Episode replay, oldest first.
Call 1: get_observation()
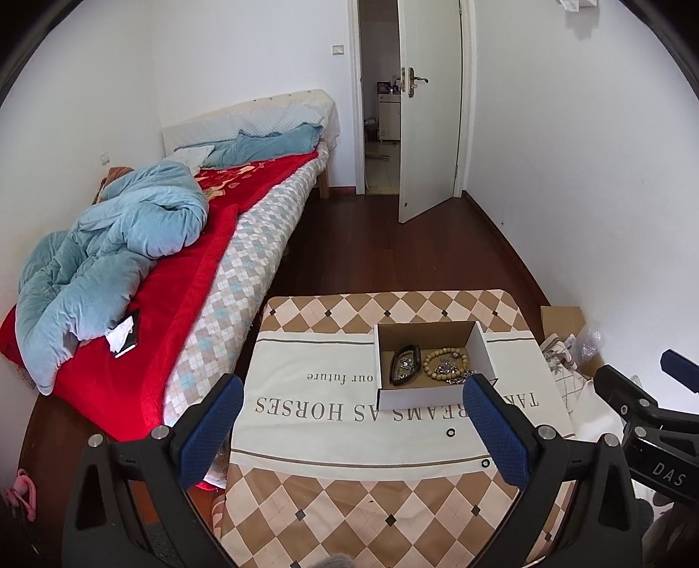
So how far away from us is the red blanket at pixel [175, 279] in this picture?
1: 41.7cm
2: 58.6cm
2
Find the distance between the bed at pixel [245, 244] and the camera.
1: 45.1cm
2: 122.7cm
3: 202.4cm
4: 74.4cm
4
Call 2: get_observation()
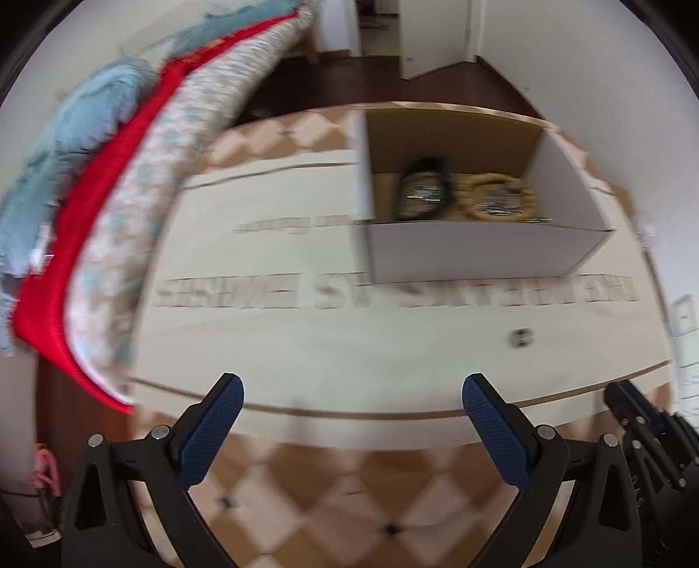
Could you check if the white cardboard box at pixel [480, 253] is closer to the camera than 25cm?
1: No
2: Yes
2
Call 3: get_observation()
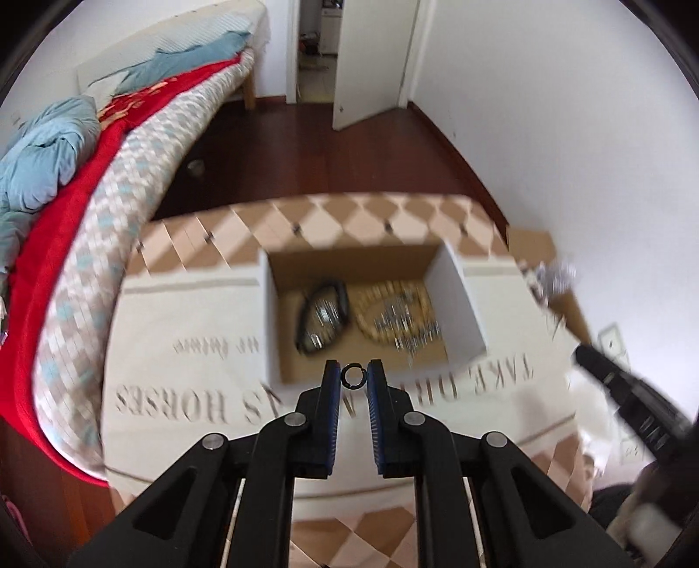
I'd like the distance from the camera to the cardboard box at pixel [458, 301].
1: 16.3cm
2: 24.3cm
2
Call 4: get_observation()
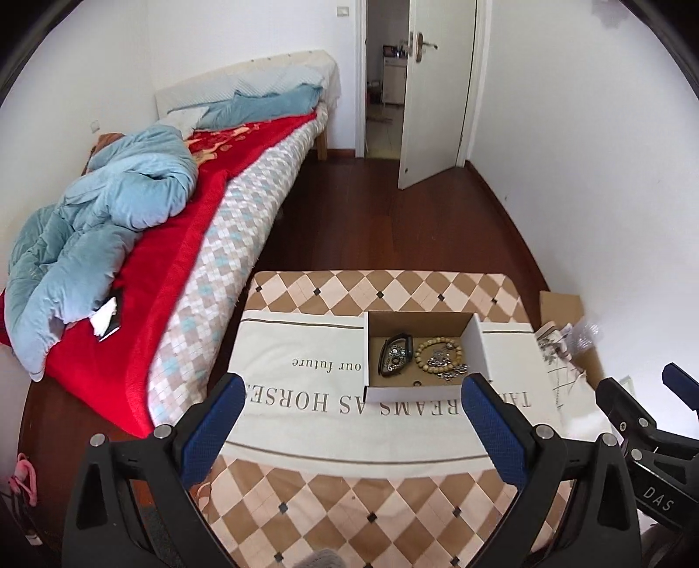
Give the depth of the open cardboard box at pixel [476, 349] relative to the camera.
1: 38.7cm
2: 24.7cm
1
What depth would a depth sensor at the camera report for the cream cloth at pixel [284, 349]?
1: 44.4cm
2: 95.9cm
1
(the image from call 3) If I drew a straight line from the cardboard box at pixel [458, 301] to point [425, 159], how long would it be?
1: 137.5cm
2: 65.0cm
1
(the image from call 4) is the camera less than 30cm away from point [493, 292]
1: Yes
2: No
2
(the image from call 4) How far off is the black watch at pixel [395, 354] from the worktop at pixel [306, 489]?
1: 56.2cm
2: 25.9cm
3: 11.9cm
2
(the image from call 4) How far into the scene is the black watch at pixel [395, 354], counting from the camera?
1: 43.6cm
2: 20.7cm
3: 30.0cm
1
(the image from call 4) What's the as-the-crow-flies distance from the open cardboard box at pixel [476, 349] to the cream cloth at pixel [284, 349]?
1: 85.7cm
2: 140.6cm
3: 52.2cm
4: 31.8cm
4
